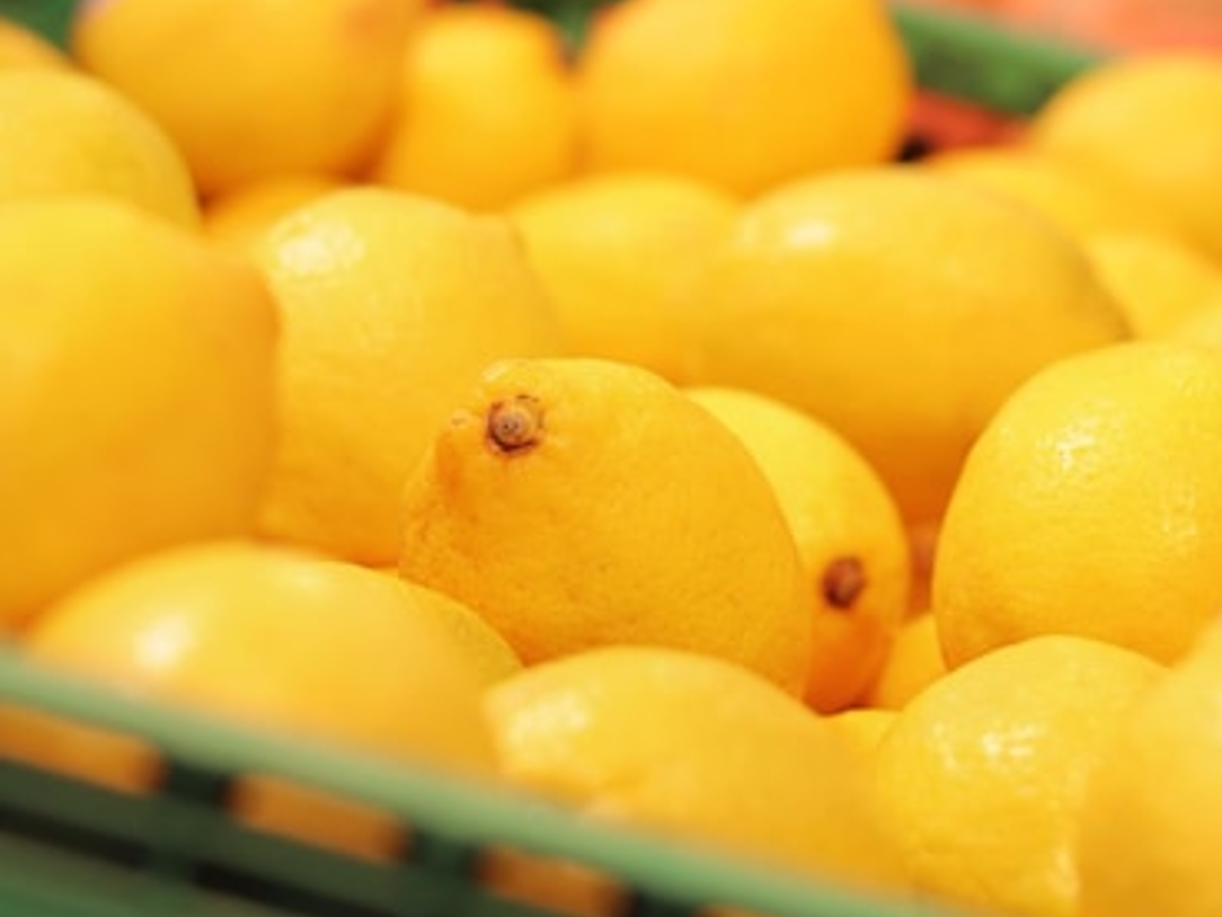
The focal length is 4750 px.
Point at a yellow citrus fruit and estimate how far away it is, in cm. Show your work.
Location: (283, 649)
Opposite edges: (51, 606), (483, 689)
Apparent size = √((483 − 51)² + (689 − 606)²) = 440 px
Actual size ≈ 7.1 cm
Depth = focal length × actual size / apparent size = 4750 × 7.1 / 440 = 76.6 cm
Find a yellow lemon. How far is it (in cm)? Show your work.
Location: (894, 313)
Opposite edges: (698, 304), (1124, 327)
Apparent size = √((1124 − 698)² + (327 − 304)²) = 427 px
Actual size ≈ 9.0 cm
Depth = focal length × actual size / apparent size = 4750 × 9.0 / 427 = 100.1 cm
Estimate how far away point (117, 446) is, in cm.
78.8
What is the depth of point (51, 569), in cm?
79.0
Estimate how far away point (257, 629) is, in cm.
76.0
